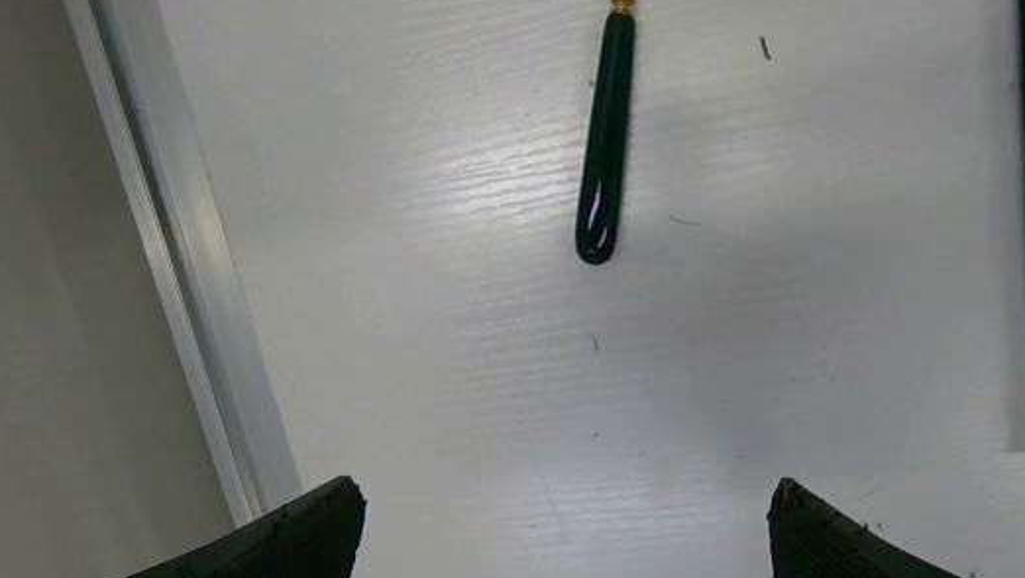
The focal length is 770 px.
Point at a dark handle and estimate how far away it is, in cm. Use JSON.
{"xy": [611, 111], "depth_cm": 26.4}
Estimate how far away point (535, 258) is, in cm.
28.8
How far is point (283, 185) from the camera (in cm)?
29.0
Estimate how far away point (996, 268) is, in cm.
27.2
